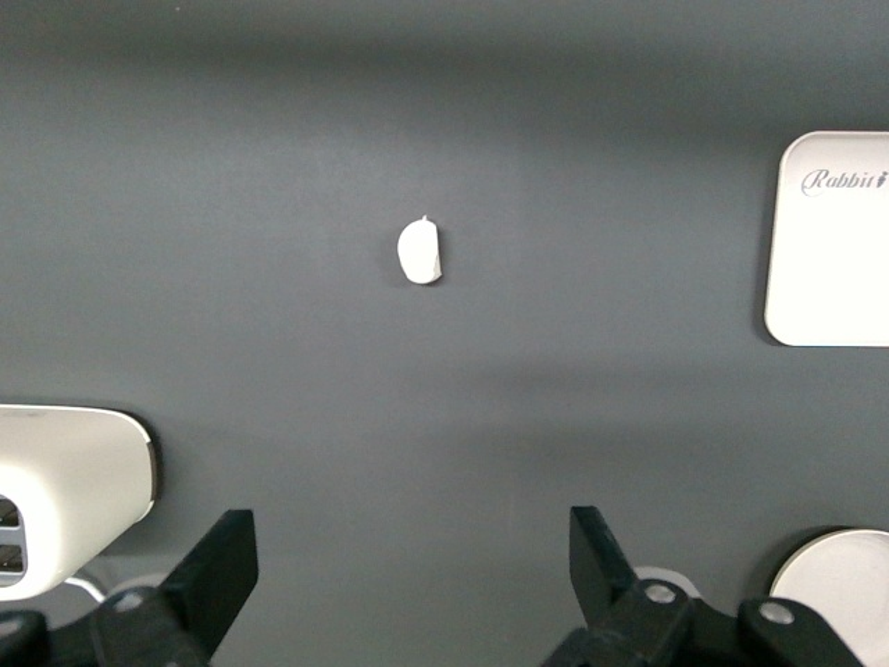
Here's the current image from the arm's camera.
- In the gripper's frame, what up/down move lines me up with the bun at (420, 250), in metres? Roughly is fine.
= up 0.12
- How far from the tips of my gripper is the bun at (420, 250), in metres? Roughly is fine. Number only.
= 0.41
